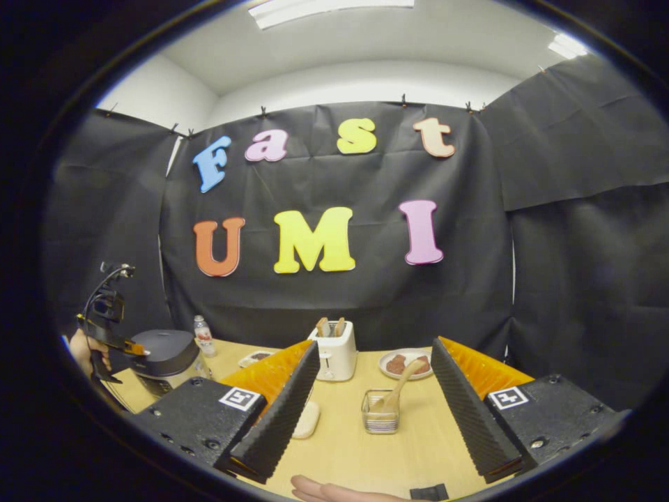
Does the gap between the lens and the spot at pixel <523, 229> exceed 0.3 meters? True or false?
true

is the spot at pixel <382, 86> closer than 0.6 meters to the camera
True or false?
false

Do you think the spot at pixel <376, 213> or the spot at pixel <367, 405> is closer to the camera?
the spot at pixel <367, 405>

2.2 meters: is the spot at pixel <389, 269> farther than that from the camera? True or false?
false

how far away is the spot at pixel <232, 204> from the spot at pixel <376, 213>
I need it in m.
0.711 meters

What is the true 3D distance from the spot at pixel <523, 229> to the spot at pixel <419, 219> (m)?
0.514 meters

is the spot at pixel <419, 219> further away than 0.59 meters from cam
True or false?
true

